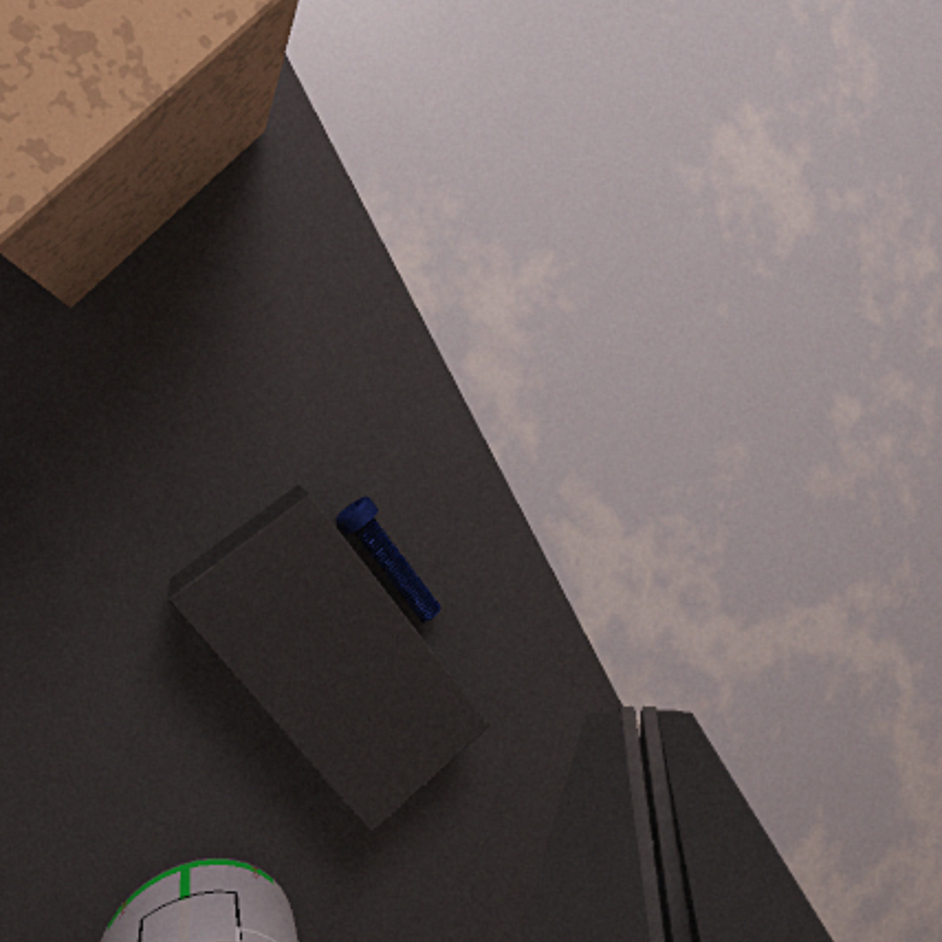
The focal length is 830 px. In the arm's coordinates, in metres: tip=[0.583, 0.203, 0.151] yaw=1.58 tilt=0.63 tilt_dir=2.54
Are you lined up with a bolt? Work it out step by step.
Bolt: pixel (388, 557)
Where the gripper would land, going straight down: (357, 524)
Error right in the image ~ 0.010 m
Error up in the image ~ -0.011 m
Image right, in the arm's axes = (cos(yaw), sin(yaw)) = (cos(1.58), sin(1.58)) = (-0.009, 1.000)
Image up, in the arm's axes = (-sin(yaw), cos(yaw)) = (-1.000, -0.009)
Move = error right * image right + error up * image up = 0.010 * (-0.009, 1.000) + (-0.011) * (-1.000, -0.009) = (0.011, 0.010) m
New position = tip + move = (0.583, 0.203) + (0.011, 0.010) = (0.594, 0.213) m
Length of the move = sqrt(0.011**2 + 0.010**2) = 0.015 m
Lined up (within 0.02 m)? 0.015 < 0.02, so yes
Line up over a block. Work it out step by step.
Block: pixel (329, 654)
Where the gripper would land, going straight down: (357, 524)
Error right in the image ~ -0.011 m
Error up in the image ~ -0.033 m
Image right, in the arm's axes = (cos(yaw), sin(yaw)) = (cos(1.58), sin(1.58)) = (-0.009, 1.000)
Image up, in the arm's axes = (-sin(yaw), cos(yaw)) = (-1.000, -0.009)
Move = error right * image right + error up * image up = -0.011 * (-0.009, 1.000) + (-0.033) * (-1.000, -0.009) = (0.033, -0.011) m
New position = tip + move = (0.583, 0.203) + (0.033, -0.011) = (0.616, 0.192) m
Length of the move = sqrt(0.033**2 + (-0.011)**2) = 0.035 m
Lined up before moving (within 0.02 m)? 0.035 >= 0.02, so no
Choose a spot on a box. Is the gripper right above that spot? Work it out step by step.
Box: pixel (75, 62)
Where the gripper would land, going straight down: (357, 524)
Error right in the image ~ -0.060 m
Error up in the image ~ 0.094 m
Image right, in the arm's axes = (cos(yaw), sin(yaw)) = (cos(1.58), sin(1.58)) = (-0.009, 1.000)
Image up, in the arm's axes = (-sin(yaw), cos(yaw)) = (-1.000, -0.009)
Move = error right * image right + error up * image up = -0.060 * (-0.009, 1.000) + 0.094 * (-1.000, -0.009) = (-0.093, -0.061) m
New position = tip + move = (0.583, 0.203) + (-0.093, -0.061) = (0.490, 0.142) m
Length of the move = sqrt((-0.093)**2 + (-0.061)**2) = 0.111 m
Lined up (within 0.02 m)? 0.111 >= 0.02, so no
